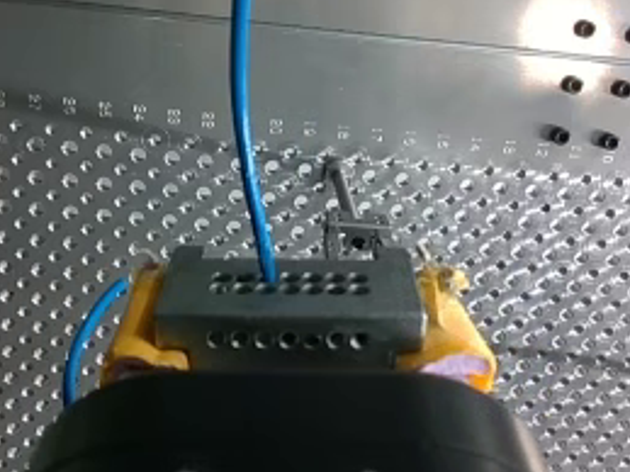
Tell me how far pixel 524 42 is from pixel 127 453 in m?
0.394

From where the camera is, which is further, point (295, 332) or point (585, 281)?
point (585, 281)

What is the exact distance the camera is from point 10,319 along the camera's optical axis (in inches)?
18.19

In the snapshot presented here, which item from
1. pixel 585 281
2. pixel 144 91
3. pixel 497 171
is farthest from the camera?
pixel 585 281

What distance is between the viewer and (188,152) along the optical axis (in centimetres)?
43.0

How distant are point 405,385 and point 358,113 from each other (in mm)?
354

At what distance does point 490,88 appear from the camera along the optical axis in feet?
1.405

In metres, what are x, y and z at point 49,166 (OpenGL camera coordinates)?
(-0.158, 0.041, -0.430)

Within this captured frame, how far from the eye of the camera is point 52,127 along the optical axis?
422mm

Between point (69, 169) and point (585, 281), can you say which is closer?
point (69, 169)

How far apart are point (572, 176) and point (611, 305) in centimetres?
9.6

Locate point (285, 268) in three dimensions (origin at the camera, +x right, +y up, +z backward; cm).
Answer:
(-0.5, -0.6, -12.7)

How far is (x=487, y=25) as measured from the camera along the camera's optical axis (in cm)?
41.6

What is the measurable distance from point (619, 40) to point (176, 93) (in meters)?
0.253

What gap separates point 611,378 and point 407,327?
17.18 inches

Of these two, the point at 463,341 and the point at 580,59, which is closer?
the point at 463,341

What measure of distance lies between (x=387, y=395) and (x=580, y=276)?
0.422m

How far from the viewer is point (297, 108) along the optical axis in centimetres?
42.5

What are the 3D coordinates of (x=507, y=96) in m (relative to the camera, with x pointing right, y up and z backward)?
(0.111, 0.081, -0.430)

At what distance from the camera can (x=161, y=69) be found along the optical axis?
0.413 meters

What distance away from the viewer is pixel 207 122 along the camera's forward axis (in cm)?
42.5

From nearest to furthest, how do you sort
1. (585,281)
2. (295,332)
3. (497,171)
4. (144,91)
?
1. (295,332)
2. (144,91)
3. (497,171)
4. (585,281)

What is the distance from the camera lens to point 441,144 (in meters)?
0.439
